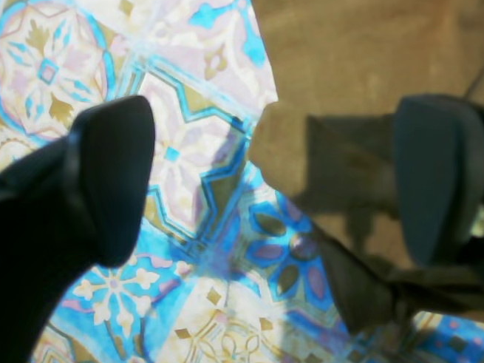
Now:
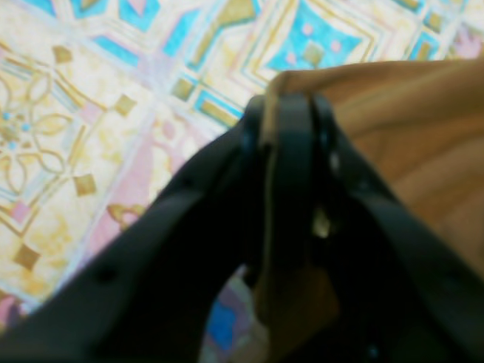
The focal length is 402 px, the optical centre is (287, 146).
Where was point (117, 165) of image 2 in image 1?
out of view
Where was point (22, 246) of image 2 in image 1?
[122, 0]
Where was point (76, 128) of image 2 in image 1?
out of view
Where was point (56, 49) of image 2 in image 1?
out of view
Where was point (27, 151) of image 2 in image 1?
out of view
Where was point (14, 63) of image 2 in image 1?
out of view
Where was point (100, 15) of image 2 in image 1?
out of view
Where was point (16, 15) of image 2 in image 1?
out of view
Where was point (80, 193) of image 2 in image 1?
out of view
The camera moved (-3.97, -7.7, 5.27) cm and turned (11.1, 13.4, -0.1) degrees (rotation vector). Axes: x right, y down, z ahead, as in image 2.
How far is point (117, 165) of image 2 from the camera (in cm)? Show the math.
Same point in image 1: out of view, so can't triangulate
Estimated depth ~ 15.5 cm
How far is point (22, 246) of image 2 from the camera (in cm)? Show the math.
Same point in image 1: (122, 0)
Lens distortion: small
With the camera's turn undone = (122, 0) rotated by (-11.1, -13.4, 0.1) degrees = (11, 70)
Disparity in y = 70 - 246 = -176 px
Pixels from centre = 70 - 146 = -76 px
Depth = (focal length * move down - pixels from centre * move ahead) / disparity = (402 * (-7.7) - (-76) * 5.27) / (-176) = (-3095.4 - (-400.52)) / (-176) = -2694.88 / (-176) = 15.3 cm
